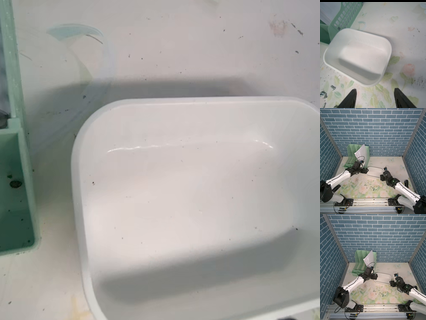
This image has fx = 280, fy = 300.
What's the range from the camera to the storage box at (204, 207)? (Unit: centimeters) Digits only. -> 28.5
Depth estimate for the desktop at (180, 2), please. (Unit: centimeters) Digits only. -> 34.2
Tell me which of the surface at (216, 16) and the surface at (294, 309) is more distant from the lens. -> surface at (216, 16)
